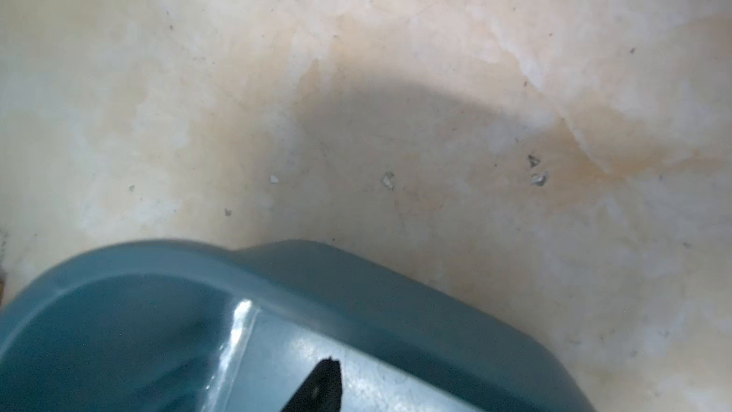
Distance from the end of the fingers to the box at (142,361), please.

Approximately 83 mm.

